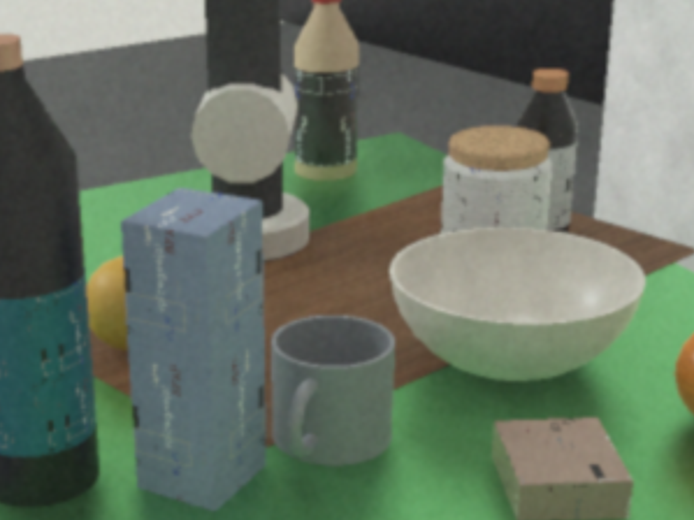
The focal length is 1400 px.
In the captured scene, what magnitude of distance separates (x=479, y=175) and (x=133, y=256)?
40.4cm

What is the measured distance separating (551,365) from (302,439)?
0.712ft

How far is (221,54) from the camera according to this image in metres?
1.276

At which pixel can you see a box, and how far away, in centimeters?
(560,470), 93.0 centimeters

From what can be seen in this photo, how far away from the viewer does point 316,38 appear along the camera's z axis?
1.499 meters

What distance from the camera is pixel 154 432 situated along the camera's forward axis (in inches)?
36.40

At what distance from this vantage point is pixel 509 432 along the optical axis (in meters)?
0.974

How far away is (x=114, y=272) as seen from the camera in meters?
1.116

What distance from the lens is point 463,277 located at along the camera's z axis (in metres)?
1.201

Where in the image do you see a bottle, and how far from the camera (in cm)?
(326,91), 151.1 cm

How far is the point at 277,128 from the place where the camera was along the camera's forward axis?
128.1 centimetres

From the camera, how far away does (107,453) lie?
993 millimetres

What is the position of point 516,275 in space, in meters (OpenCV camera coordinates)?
(0.140, 0.013, 1.206)

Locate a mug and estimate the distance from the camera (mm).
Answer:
(333, 398), 963 mm

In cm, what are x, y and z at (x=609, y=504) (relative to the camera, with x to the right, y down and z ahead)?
(16.7, 15.8, 92.5)
